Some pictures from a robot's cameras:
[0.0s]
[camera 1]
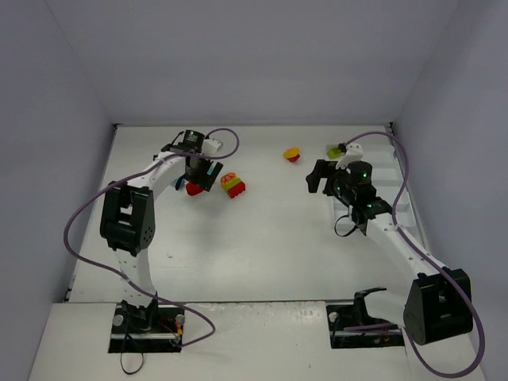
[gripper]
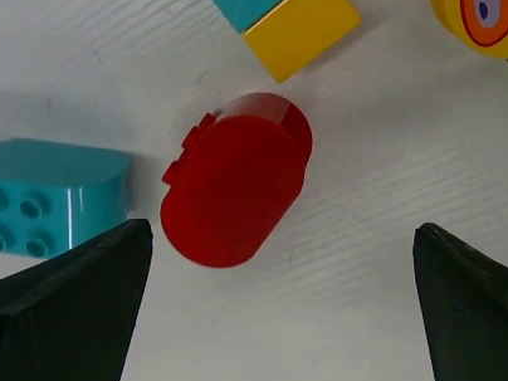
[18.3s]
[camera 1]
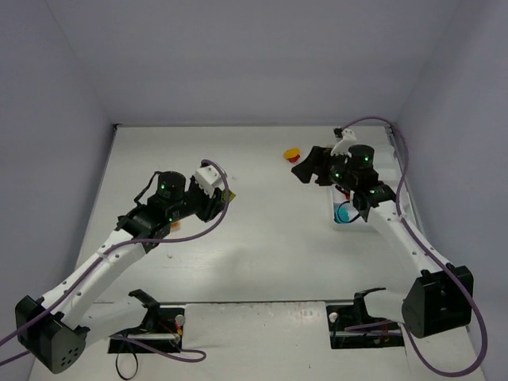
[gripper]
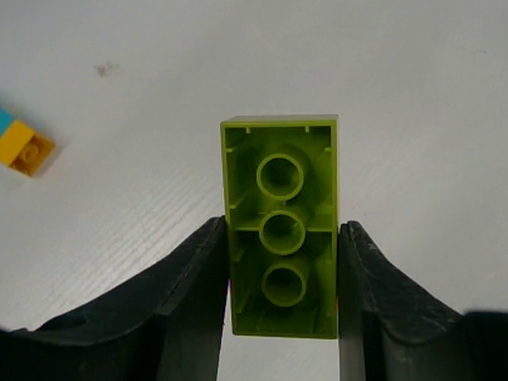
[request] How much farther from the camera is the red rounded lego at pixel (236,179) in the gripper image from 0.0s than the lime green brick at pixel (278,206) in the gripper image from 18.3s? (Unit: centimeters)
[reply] 2.4
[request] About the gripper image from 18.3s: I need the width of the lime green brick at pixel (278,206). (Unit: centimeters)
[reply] 3.0
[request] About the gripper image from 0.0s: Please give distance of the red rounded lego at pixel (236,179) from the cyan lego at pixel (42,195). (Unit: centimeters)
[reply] 6.9
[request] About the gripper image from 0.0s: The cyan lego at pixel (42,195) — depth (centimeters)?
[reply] 17.0
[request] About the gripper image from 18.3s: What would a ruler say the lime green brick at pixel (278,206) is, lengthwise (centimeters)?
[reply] 6.2
